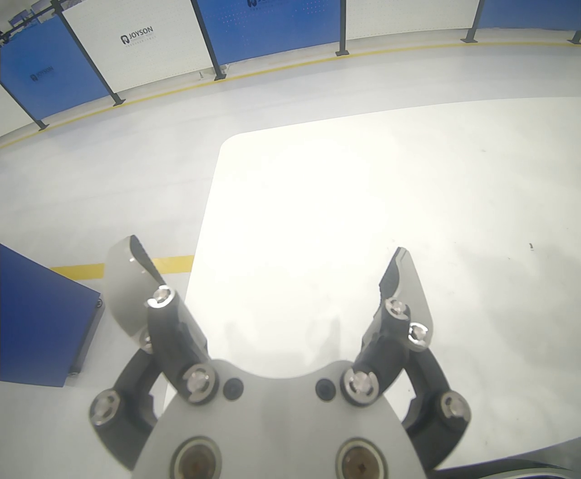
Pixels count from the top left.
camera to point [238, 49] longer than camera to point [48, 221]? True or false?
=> true
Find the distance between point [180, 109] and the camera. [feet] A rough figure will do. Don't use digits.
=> eight feet
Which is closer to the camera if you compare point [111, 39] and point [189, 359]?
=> point [189, 359]
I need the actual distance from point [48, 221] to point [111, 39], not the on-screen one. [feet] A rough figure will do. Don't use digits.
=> seven feet
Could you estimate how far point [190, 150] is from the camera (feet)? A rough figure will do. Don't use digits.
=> six feet
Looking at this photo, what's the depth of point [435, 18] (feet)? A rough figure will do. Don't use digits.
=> seven feet
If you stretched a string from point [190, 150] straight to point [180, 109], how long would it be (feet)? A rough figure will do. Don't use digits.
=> three feet
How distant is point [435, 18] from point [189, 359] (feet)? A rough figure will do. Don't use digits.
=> twelve feet
